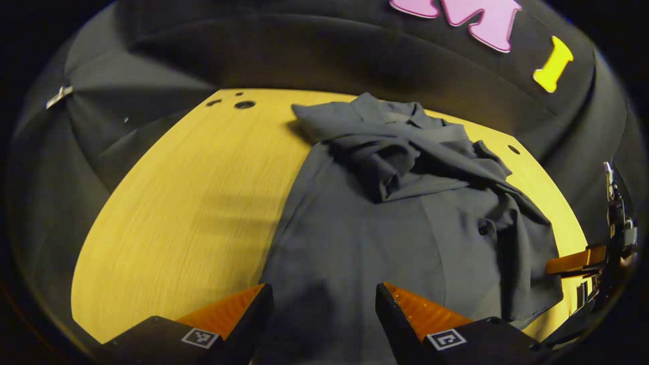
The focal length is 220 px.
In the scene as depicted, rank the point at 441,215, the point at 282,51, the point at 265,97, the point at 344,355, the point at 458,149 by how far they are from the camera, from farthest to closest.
1. the point at 265,97
2. the point at 282,51
3. the point at 458,149
4. the point at 441,215
5. the point at 344,355

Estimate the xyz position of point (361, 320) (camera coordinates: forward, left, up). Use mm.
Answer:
(152, -33, -138)

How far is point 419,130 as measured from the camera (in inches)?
16.99

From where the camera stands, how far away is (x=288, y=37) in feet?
1.272

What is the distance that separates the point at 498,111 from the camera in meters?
0.492

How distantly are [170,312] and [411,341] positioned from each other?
20.7cm

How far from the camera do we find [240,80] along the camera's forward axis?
51.5 cm

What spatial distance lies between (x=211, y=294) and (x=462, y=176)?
363mm

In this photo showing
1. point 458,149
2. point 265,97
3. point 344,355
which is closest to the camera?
point 344,355

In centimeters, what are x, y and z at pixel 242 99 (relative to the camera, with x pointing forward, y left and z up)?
(49.0, 21.0, 24.5)

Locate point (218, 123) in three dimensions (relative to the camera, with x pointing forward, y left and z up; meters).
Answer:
(0.398, 0.222, 0.144)

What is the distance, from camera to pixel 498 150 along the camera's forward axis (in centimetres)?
45.5

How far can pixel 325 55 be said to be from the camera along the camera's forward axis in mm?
435

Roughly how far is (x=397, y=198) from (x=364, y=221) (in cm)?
6.3

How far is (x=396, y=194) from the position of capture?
26.5 centimetres

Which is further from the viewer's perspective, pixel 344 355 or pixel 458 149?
pixel 458 149

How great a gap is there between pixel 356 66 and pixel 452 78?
262mm

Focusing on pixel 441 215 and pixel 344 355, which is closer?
pixel 344 355

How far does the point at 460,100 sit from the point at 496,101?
141 millimetres

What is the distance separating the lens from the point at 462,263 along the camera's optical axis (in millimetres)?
197

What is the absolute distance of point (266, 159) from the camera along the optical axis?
1.022ft

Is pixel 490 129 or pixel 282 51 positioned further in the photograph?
pixel 490 129

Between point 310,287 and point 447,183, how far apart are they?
0.251 m
